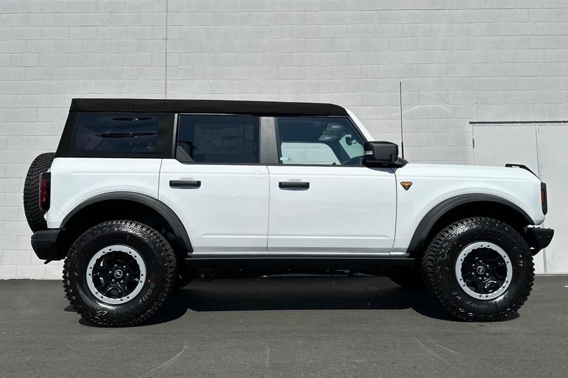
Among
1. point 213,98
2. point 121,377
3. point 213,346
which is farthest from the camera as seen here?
point 213,98

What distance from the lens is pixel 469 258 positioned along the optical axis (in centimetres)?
405

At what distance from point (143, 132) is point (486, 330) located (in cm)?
346

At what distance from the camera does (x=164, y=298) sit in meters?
3.96

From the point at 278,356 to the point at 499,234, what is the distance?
2.23 metres

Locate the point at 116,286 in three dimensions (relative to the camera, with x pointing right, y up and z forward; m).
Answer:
(-1.44, -0.84, 3.94)

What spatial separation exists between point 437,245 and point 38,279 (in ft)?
19.5

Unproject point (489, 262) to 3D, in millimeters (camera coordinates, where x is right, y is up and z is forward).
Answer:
(1829, -659, 4064)

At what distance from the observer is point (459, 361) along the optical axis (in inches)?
120

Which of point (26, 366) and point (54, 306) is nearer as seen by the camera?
point (26, 366)

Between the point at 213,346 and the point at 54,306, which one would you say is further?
the point at 54,306

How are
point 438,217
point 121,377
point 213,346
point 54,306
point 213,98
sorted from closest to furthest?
point 121,377 < point 213,346 < point 438,217 < point 54,306 < point 213,98

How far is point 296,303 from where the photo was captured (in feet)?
16.3

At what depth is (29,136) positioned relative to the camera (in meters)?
7.19

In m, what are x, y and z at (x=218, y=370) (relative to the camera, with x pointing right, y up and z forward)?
(-0.42, -1.16, 2.91)

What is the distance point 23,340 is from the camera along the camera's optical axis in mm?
3678

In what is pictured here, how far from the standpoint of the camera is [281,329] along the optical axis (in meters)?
3.87

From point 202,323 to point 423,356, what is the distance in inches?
76.9

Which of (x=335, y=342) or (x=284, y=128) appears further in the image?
(x=284, y=128)

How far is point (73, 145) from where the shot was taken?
13.5 feet

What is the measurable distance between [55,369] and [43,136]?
5203 mm

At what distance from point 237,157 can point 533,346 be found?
282 centimetres

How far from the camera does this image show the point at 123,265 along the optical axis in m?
3.97
